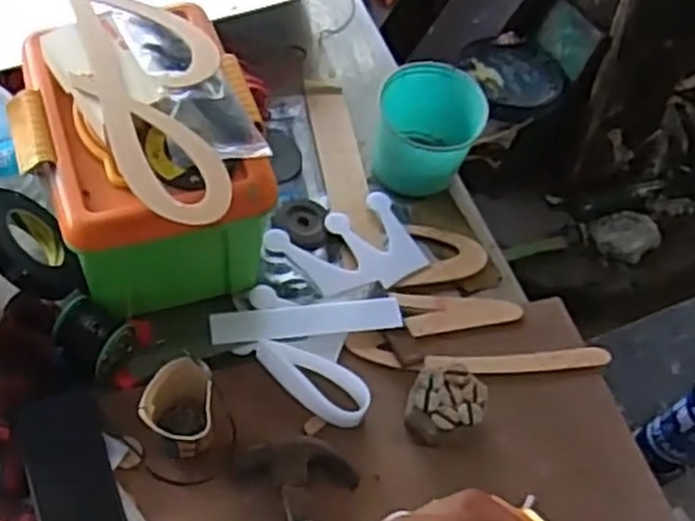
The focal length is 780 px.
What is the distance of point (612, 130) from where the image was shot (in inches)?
73.98

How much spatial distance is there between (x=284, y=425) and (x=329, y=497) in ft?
0.285

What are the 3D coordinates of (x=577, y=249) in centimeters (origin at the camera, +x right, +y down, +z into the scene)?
(47.2, -1.0, 179.8)

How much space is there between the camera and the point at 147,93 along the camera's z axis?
2.494ft

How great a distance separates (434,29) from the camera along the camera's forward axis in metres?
1.953

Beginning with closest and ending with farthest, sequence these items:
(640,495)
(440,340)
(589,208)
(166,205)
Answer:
(166,205) < (640,495) < (440,340) < (589,208)

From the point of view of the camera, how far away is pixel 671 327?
1.158m

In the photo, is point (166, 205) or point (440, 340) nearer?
point (166, 205)

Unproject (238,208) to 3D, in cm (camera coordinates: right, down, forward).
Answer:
(-10.4, -4.5, 72.1)

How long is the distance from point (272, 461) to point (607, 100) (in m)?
1.343

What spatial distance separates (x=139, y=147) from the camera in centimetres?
72.0

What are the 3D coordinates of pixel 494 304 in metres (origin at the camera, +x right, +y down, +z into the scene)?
(0.157, 0.054, 0.914)

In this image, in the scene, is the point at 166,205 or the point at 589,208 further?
the point at 589,208

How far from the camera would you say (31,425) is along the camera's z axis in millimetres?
728

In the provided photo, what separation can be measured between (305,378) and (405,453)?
12.7cm

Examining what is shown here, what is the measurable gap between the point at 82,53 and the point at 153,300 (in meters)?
0.263

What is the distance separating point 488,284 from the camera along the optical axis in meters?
0.956

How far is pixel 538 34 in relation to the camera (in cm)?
175.5

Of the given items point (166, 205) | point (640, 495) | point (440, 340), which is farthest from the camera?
point (440, 340)

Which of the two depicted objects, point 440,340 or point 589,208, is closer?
point 440,340

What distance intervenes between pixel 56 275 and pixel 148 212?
0.667 feet

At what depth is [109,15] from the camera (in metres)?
0.814

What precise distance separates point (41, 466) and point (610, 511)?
560 mm
